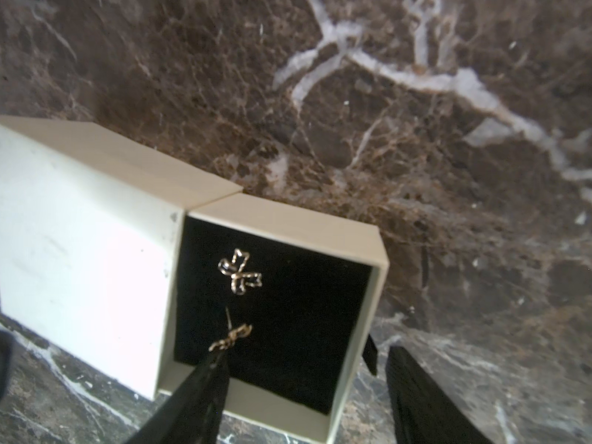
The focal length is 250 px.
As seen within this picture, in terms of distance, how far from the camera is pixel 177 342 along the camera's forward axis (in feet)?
0.33

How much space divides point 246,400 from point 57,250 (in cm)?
8.6

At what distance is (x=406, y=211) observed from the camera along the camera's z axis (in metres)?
0.09

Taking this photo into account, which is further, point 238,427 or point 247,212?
point 238,427

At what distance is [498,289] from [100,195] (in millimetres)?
143

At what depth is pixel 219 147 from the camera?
4.18 inches

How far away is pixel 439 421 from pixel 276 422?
0.203 ft

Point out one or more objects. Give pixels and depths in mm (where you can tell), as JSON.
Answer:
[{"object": "open drawer", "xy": [352, 239]}, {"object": "box", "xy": [79, 246], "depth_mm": 88}]

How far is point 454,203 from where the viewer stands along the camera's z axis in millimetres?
88

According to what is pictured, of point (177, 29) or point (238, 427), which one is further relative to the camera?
point (238, 427)

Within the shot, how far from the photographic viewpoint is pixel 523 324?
0.09m

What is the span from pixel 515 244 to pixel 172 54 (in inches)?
5.80

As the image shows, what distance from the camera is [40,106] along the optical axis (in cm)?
12.4

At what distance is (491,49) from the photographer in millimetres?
74

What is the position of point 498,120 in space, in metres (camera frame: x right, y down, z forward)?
(0.067, -0.031, 0.078)

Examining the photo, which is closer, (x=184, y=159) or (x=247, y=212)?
(x=247, y=212)

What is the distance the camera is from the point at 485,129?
8.0 centimetres

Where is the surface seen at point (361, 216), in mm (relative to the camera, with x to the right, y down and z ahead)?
(26, -2, 98)
